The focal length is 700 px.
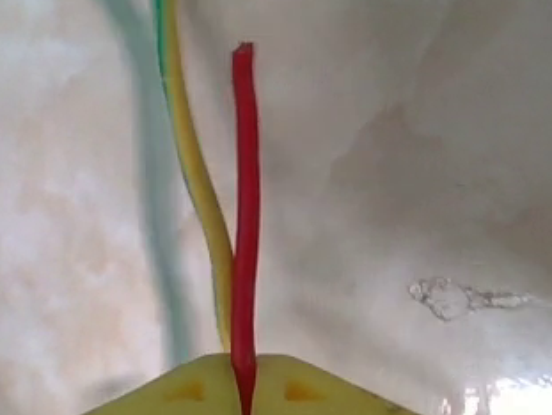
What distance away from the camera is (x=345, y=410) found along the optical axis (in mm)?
78

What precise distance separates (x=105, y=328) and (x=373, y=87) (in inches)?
3.61

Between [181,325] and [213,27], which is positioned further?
[181,325]

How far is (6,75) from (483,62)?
10.8cm

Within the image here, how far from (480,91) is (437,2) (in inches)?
0.54

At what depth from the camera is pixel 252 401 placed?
0.263 ft

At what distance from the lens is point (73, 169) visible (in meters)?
0.152

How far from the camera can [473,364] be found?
113mm

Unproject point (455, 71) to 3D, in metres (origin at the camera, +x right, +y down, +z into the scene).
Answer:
(0.025, -0.019, 0.098)

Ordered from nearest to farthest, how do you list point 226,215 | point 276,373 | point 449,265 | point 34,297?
point 276,373
point 449,265
point 226,215
point 34,297

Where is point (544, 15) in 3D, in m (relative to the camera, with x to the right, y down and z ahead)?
(0.035, -0.025, 0.089)

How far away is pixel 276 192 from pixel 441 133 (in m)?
0.033

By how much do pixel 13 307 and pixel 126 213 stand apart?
5.8cm

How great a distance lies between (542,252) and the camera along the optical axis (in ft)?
0.329

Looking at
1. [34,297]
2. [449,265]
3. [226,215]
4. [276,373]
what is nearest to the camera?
[276,373]

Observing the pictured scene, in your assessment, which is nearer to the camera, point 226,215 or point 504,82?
point 504,82

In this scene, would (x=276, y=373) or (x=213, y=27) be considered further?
(x=213, y=27)

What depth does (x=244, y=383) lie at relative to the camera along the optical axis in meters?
0.085

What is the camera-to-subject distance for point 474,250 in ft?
0.347

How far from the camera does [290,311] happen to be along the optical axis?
130mm

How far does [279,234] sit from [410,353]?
29 mm

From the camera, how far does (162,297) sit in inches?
5.85

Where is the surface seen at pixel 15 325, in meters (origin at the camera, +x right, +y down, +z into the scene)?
(-0.069, 0.031, 0.185)
